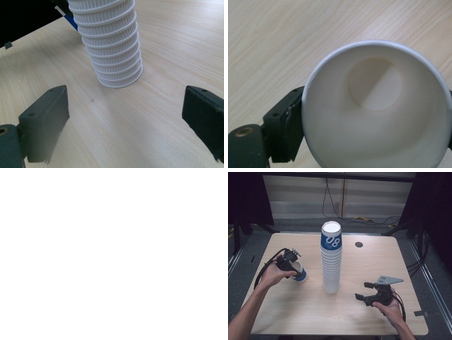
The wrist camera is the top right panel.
- what is distance of the spot at 424,110 to the camera
Answer in centimetres.
- Maybe 7.8 cm.
- For the spot at 316,25 and the cup @ 375,105, whose distance to the camera is larger?
- The spot at 316,25 is further.
- Estimate the distance from the camera to the spot at 337,109. Answer in centimetres.
- Close to 10.1 cm.
- what is distance of the spot at 392,15 to the camera
Answer in centimetres.
- Around 17.6 cm.
- Does the spot at 412,36 fall at a range of less than 23 cm from the camera? True or false?
- true
